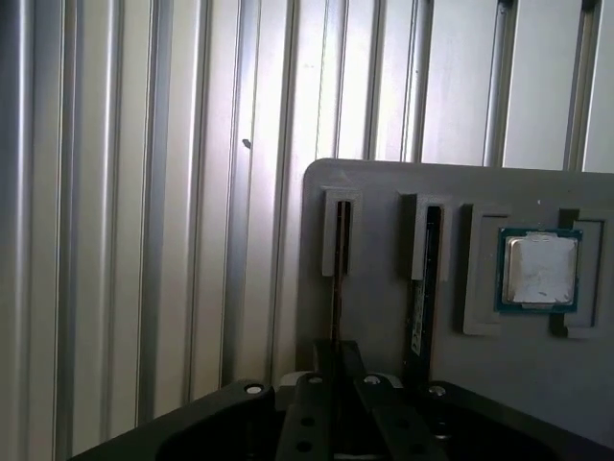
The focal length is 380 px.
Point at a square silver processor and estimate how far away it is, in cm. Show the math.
Pixel: (540, 258)
Edge pixels: (537, 306), (542, 232)
Apparent span = √((542 − 537)² + (306 − 232)²) = 74 px
Real span ≈ 3.2 cm
Depth = focal length × real span ÷ apparent span = 380 × 3.2 ÷ 74 = 16.4 cm
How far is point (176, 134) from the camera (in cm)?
17.3
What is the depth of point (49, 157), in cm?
17.2
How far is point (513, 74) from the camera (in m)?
0.174
